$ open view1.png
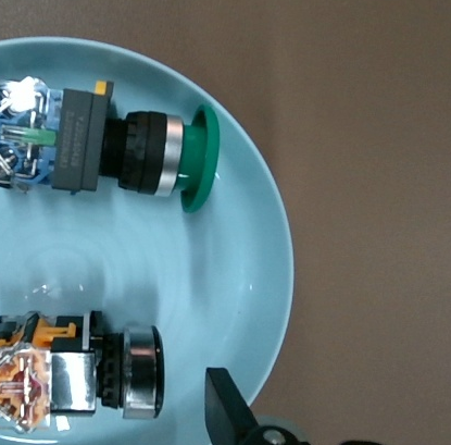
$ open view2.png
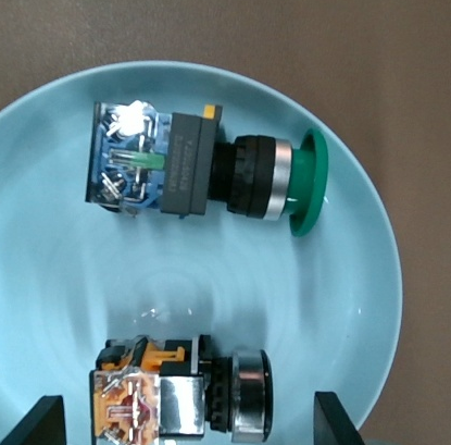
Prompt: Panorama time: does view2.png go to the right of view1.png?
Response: no

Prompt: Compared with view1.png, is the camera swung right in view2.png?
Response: no

